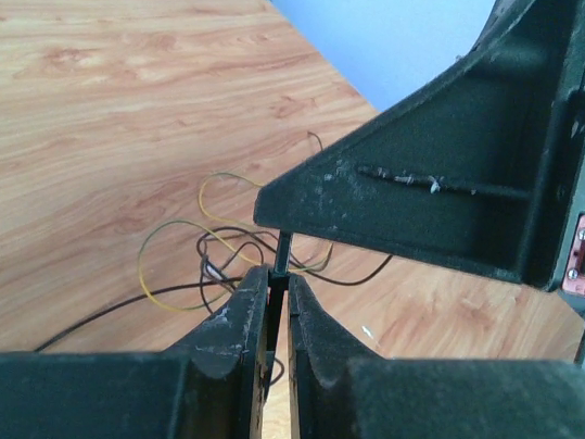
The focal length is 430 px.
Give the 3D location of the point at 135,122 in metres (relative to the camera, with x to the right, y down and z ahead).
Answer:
(-0.146, -0.090, 0.389)

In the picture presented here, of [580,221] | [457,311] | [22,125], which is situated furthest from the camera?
[457,311]

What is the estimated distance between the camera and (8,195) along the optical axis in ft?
0.961

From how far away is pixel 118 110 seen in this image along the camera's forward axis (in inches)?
15.32

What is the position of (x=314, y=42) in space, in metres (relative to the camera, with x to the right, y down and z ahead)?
(0.036, -0.296, 0.717)

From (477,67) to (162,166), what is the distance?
0.990ft

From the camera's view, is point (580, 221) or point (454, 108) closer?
point (580, 221)

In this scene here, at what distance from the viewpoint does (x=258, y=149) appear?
44.6 cm

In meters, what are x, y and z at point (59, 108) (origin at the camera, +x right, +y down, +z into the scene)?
(-0.202, -0.096, 0.360)

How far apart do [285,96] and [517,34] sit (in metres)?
0.429

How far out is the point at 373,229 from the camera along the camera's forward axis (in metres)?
0.132

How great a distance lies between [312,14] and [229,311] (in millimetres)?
701

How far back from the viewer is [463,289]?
461 millimetres

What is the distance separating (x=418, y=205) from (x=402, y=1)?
1.886ft

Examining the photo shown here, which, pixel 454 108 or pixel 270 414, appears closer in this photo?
pixel 454 108

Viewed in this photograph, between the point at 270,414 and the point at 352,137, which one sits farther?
the point at 270,414

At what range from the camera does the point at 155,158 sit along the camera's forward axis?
37.6cm

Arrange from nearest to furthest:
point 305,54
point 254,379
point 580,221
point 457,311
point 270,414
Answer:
point 254,379
point 580,221
point 270,414
point 457,311
point 305,54

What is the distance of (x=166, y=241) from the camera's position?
1.081 feet

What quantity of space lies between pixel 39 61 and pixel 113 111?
8.1 cm

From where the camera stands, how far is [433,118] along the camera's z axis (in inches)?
5.06

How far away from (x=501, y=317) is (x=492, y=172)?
39.2 centimetres

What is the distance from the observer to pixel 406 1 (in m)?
0.601
